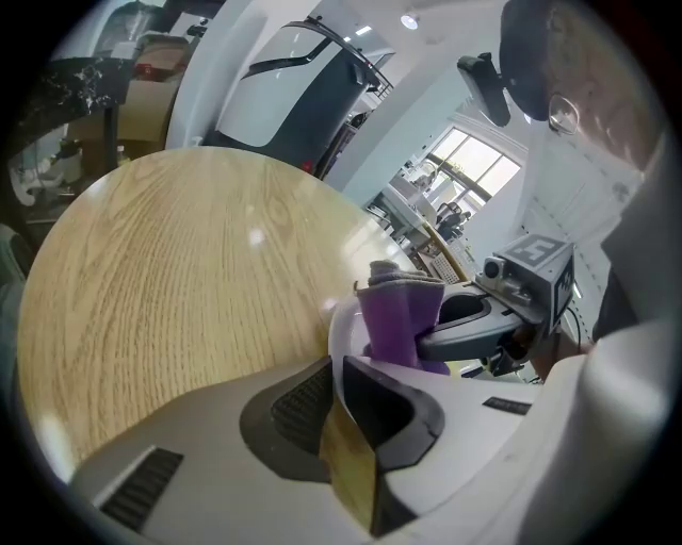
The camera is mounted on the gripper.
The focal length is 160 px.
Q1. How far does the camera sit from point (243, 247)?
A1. about 13.1 centimetres

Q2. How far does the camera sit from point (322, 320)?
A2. about 13.8 centimetres

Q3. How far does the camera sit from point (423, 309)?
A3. about 12.2 centimetres

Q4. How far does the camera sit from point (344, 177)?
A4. about 74.7 centimetres

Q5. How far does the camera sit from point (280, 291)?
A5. about 13.0 centimetres

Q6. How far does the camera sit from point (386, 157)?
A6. about 65.1 centimetres

